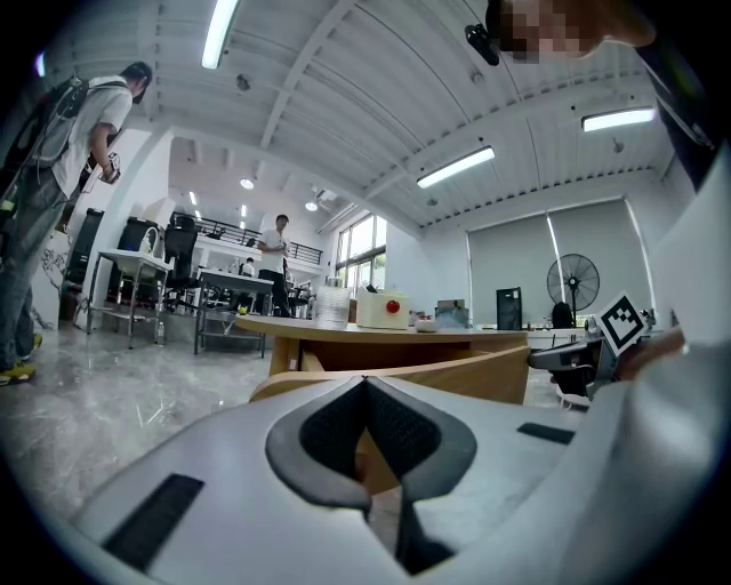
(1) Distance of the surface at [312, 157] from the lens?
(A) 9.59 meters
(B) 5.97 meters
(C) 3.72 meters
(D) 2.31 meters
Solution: (D)
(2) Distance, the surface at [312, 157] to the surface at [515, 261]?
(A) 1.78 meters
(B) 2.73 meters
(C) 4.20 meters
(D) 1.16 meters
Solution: (C)
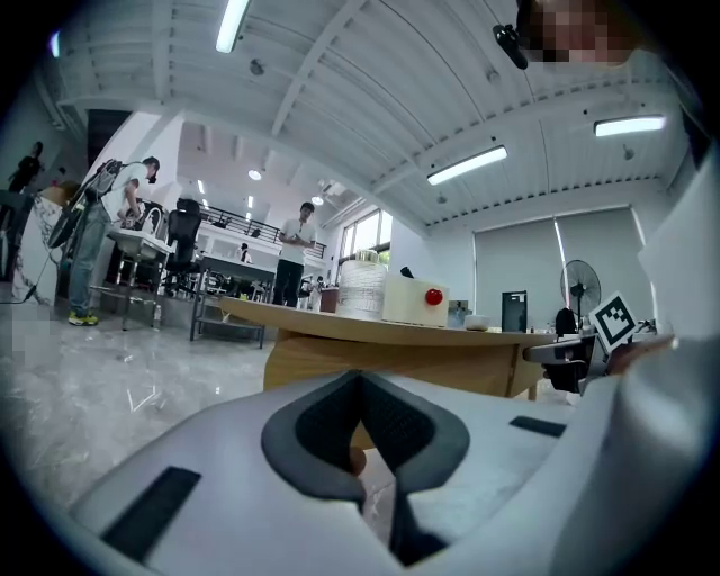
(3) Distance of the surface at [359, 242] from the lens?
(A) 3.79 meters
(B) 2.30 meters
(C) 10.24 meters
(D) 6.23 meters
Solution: (D)
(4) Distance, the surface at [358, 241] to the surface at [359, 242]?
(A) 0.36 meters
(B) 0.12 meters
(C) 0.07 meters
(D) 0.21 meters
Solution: (C)
